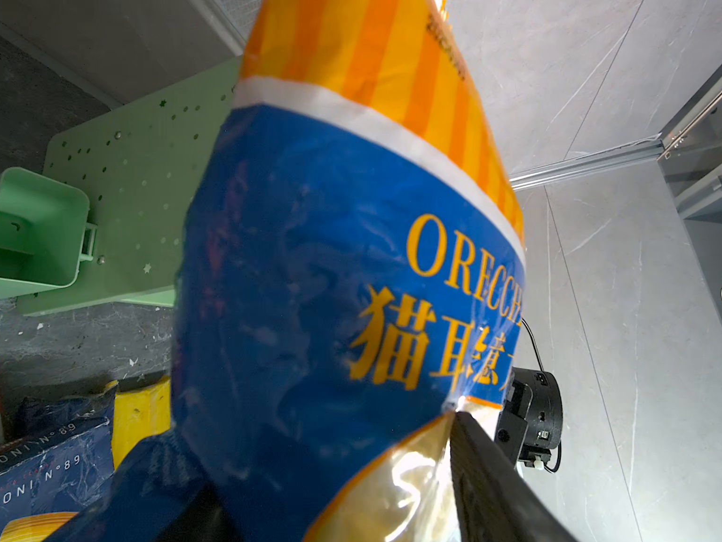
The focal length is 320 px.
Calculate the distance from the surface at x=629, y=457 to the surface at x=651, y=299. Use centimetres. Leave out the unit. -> 32.2
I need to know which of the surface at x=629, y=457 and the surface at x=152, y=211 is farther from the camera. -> surface at x=629, y=457
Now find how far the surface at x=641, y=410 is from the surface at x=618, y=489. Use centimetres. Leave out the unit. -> 15.9
